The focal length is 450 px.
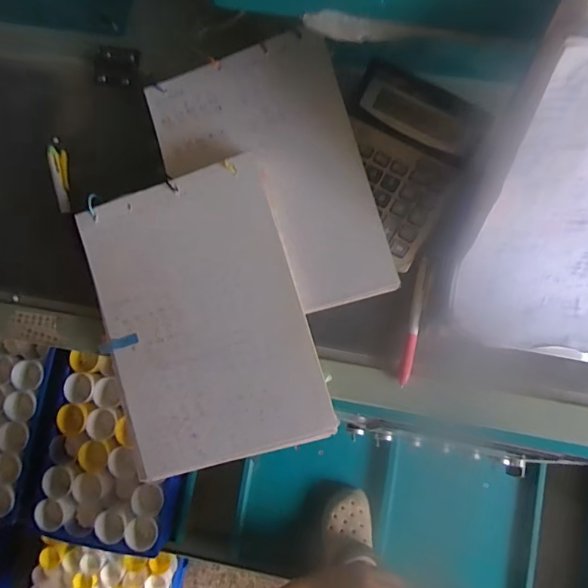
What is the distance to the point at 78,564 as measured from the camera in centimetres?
121.8

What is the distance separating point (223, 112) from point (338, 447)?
72.5 centimetres

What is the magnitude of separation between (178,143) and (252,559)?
0.824 metres

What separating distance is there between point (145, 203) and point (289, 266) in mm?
167

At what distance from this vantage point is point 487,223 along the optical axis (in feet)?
1.250

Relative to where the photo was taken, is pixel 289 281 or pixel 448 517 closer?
pixel 289 281

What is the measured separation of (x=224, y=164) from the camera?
1.483ft

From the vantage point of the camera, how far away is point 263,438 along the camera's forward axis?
441 mm

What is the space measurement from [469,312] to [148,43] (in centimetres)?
50.1

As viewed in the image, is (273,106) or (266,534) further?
(266,534)

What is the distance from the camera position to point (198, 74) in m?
0.485

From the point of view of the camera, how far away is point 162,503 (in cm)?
85.7

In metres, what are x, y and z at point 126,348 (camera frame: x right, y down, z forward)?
(-0.173, 0.056, 0.461)

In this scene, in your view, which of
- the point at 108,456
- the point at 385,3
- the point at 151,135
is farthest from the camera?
the point at 108,456

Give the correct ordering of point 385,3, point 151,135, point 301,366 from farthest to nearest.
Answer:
point 151,135 > point 301,366 > point 385,3

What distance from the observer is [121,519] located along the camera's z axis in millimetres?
855

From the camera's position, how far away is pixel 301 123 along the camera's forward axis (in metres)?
0.469

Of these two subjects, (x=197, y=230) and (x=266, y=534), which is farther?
(x=266, y=534)

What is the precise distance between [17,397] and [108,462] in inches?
8.79

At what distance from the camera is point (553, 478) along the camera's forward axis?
0.882m

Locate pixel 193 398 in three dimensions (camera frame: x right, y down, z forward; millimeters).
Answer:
(-102, 107, 456)

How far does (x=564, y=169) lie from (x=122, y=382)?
1.443ft

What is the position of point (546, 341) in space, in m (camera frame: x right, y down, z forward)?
(0.251, 0.048, 0.445)
